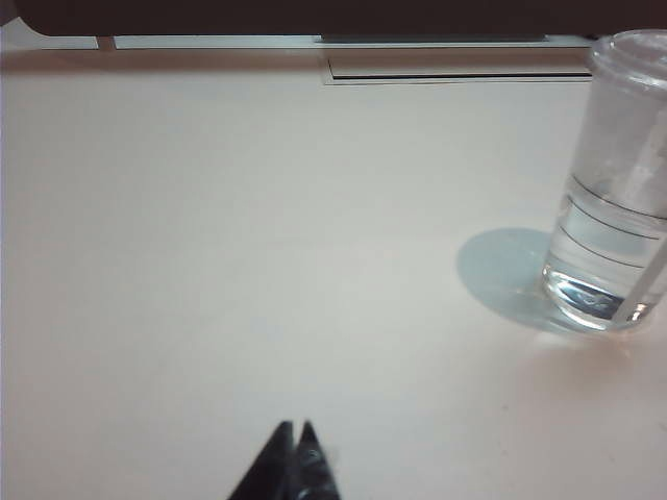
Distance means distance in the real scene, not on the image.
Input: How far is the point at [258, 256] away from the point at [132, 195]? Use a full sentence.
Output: The actual distance between the point at [258, 256] and the point at [132, 195] is close to 5.3 inches.
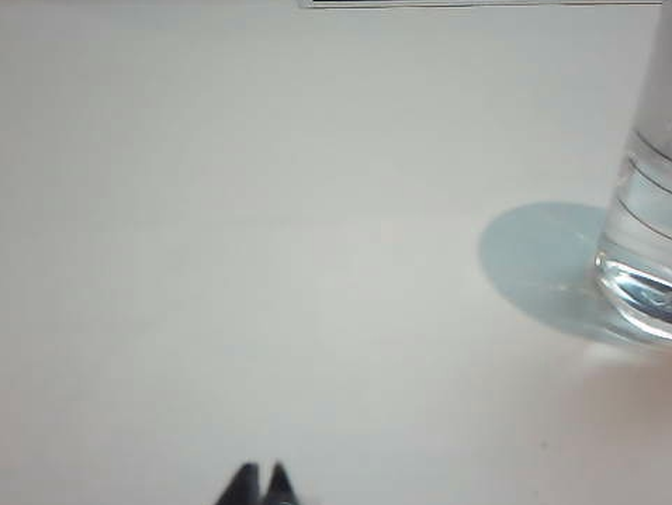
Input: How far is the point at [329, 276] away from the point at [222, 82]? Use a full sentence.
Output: The actual distance between the point at [329, 276] and the point at [222, 82] is close to 8.8 inches.
